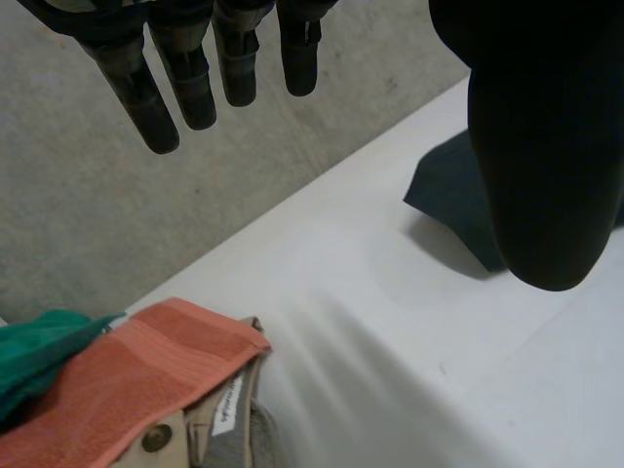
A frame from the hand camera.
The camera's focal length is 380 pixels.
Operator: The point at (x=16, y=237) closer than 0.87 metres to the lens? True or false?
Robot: true
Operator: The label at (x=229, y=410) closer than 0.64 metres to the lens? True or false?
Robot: true
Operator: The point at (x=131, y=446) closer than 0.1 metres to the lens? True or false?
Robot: false
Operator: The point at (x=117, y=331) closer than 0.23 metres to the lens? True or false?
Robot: false
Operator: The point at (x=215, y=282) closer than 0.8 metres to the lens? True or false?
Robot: true
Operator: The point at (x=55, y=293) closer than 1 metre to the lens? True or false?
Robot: true
